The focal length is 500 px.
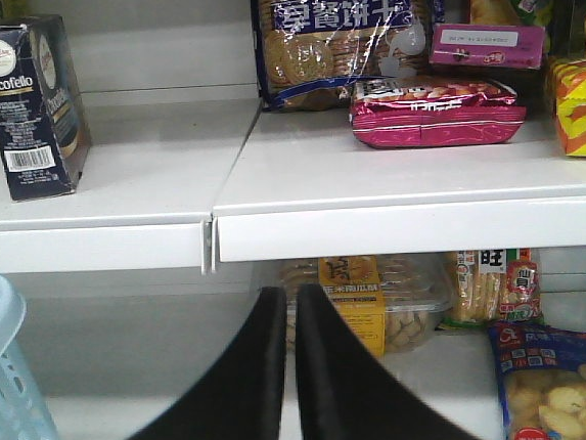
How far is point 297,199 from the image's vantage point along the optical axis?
31.8 cm

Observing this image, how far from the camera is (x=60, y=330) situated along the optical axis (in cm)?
72.7

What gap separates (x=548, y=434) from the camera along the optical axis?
46.8 cm

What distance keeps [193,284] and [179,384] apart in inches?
7.14

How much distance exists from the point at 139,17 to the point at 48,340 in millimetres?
451

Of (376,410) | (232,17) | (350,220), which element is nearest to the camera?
(376,410)

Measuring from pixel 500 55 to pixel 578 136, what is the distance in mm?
116

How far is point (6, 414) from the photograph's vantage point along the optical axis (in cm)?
35.7

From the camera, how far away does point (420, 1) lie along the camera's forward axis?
0.51 metres

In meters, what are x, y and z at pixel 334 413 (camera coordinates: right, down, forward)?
(0.006, 0.026, 0.070)

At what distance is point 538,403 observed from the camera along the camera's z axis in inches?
19.83

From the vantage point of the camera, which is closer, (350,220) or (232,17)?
(350,220)

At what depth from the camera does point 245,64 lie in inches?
24.53

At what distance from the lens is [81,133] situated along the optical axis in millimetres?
450

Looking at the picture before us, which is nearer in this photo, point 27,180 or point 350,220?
point 350,220

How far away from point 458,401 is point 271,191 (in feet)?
1.19

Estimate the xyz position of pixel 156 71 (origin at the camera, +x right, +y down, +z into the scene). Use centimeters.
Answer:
(-17.2, -18.9, 63.2)
